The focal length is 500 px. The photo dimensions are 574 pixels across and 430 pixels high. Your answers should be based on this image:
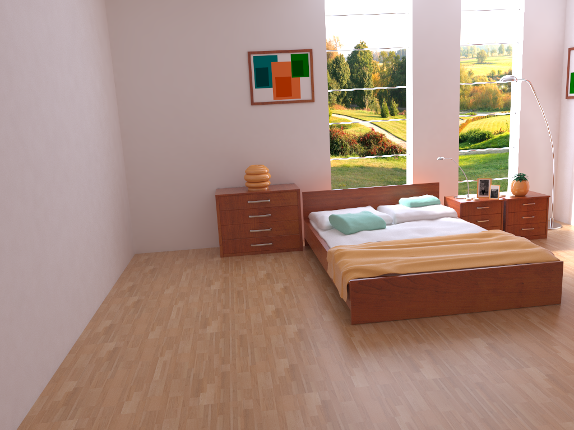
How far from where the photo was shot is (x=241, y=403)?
2366 mm

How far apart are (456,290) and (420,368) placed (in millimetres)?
782

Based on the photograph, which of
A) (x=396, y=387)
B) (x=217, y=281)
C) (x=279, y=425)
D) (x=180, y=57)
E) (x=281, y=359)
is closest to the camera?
(x=279, y=425)

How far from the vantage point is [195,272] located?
174 inches

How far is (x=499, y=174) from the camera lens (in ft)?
23.8

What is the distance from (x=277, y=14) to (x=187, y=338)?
10.8ft

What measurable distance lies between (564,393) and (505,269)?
1029mm

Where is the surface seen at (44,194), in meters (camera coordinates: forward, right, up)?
(2.80, -1.37, 0.12)

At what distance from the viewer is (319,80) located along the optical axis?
503 centimetres

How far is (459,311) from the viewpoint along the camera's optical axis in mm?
3233

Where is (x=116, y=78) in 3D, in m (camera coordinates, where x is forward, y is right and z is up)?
(4.80, -1.64, 1.32)

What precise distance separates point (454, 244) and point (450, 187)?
1.96 metres

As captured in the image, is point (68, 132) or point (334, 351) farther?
point (68, 132)

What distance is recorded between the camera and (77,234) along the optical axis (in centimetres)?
333

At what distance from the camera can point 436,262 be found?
3.28 meters

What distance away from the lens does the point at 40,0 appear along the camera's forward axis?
9.75 ft

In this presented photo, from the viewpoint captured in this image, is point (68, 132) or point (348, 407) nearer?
point (348, 407)

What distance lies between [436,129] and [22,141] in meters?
4.03

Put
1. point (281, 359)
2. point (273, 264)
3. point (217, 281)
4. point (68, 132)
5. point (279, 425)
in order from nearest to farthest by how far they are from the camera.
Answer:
point (279, 425)
point (281, 359)
point (68, 132)
point (217, 281)
point (273, 264)

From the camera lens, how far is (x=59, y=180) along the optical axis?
3.07 metres

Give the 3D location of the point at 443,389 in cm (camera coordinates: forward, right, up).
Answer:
(239, 75, -84)

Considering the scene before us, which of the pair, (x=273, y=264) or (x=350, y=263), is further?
(x=273, y=264)

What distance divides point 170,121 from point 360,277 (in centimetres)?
275
